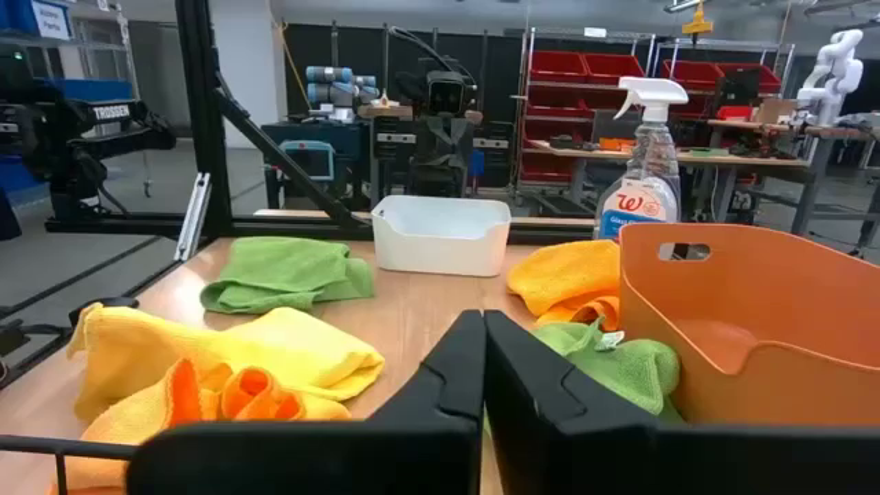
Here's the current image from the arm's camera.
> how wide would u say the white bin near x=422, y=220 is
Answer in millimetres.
177 mm.
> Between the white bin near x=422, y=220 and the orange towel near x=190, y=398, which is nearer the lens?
The orange towel.
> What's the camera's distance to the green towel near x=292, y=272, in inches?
21.3 in.
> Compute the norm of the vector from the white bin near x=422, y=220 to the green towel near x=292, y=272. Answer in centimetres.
23.7 cm.
